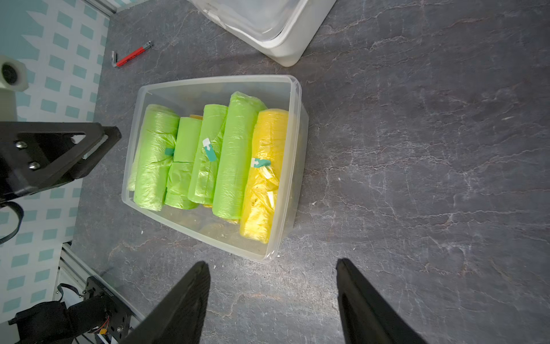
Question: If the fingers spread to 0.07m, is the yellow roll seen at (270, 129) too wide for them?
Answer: No.

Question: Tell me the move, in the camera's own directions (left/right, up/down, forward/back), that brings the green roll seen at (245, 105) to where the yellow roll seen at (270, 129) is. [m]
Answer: Right: 0.031m; down: 0.031m; back: 0.021m.

